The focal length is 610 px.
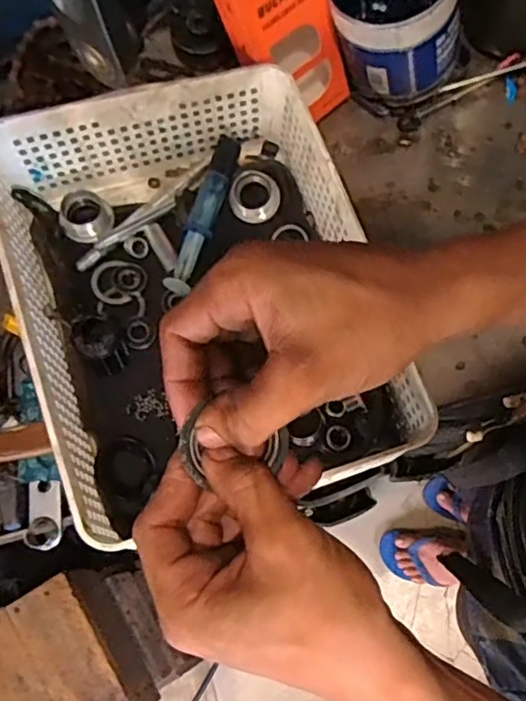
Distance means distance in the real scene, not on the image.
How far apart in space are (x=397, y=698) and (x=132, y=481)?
27.8 centimetres

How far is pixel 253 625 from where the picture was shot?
0.230 m

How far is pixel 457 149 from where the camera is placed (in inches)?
22.56

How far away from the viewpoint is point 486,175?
0.564m

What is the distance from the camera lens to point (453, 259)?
258 mm

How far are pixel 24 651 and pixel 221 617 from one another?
859 millimetres

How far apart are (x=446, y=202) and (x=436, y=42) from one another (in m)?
0.124

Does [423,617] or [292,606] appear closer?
[292,606]

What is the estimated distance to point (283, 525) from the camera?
0.800 ft

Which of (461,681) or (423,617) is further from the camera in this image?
(423,617)

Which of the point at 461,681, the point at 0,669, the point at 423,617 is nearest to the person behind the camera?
the point at 461,681

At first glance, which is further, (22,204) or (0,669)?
(0,669)

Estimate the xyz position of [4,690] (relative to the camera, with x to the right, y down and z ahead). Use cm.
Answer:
(-39.3, 52.3, 92.4)

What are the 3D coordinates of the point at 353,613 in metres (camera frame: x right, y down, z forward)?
(0.036, 0.105, 0.228)

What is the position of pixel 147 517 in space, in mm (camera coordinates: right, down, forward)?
(-50, 74, 268)

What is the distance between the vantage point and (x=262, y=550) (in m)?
0.243

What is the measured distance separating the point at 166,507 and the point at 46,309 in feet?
0.877

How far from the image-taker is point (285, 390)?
0.248 m

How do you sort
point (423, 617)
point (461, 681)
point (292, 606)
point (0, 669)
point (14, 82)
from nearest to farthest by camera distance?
point (292, 606), point (461, 681), point (14, 82), point (0, 669), point (423, 617)

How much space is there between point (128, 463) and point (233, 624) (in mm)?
246

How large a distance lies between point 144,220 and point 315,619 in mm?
394

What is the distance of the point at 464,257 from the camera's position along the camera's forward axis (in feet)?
0.850

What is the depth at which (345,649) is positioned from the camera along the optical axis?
0.741 feet
